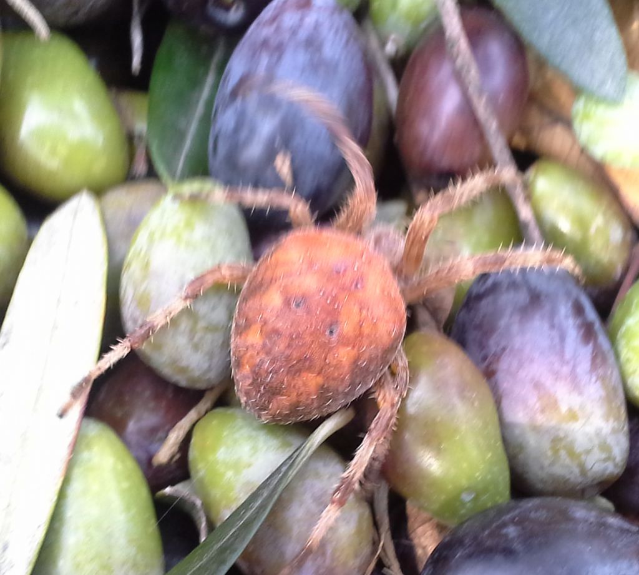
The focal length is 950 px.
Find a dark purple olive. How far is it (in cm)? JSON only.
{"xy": [548, 379], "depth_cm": 7.5}
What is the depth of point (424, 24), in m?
0.09
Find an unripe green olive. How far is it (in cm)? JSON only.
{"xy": [169, 272], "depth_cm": 7.6}
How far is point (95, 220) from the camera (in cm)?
8.0
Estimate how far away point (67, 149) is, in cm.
8.1
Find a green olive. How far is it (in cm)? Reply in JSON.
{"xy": [447, 435], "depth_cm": 7.3}
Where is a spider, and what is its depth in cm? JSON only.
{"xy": [333, 303], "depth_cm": 7.4}
